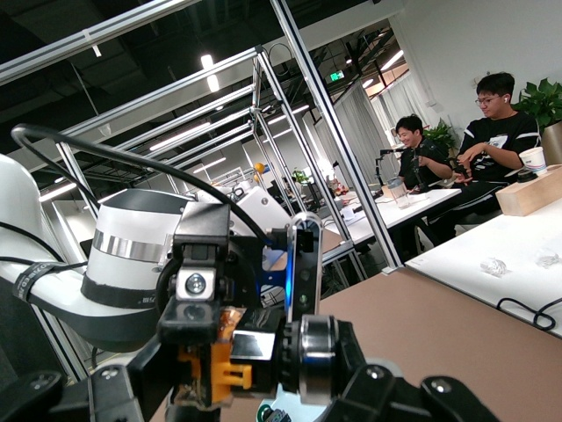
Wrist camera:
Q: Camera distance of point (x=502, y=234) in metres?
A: 1.111 metres
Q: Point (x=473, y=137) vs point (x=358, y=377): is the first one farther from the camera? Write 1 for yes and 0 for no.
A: 1
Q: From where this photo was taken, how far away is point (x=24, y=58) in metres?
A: 1.077 metres
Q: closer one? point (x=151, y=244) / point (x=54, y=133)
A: Point (x=54, y=133)
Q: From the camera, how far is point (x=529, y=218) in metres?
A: 1.135 metres
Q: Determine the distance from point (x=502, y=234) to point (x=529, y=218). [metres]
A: 0.122 metres
